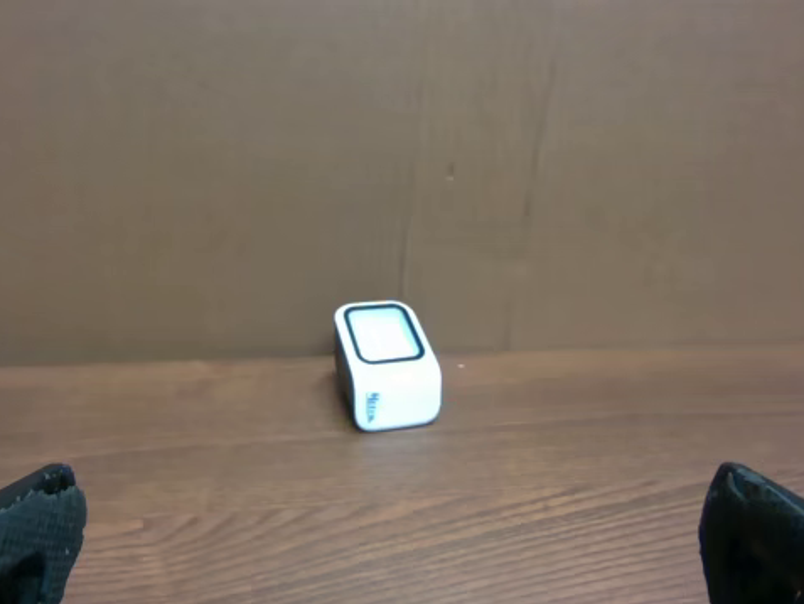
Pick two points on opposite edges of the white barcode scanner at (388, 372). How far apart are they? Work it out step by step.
True span ≈ 13.6 cm
Opposite edges: (380, 302), (395, 427)
Span in the image = √((395 - 380)² + (427 - 302)²) = 126 px
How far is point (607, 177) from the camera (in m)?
0.65
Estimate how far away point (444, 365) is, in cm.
67.0
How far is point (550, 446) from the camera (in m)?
0.53
